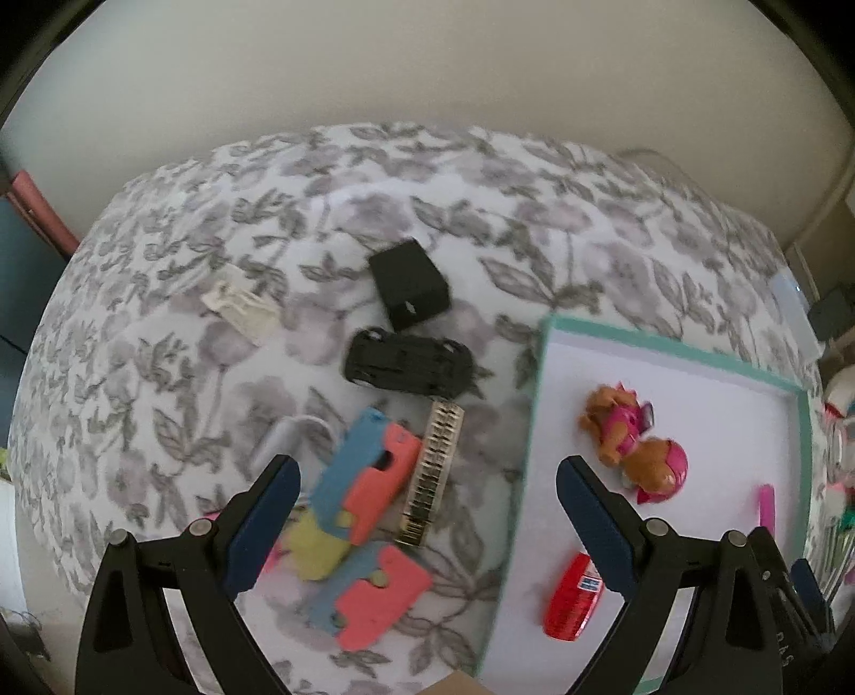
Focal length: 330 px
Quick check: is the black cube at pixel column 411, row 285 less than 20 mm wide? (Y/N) N.
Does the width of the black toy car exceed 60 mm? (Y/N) N.
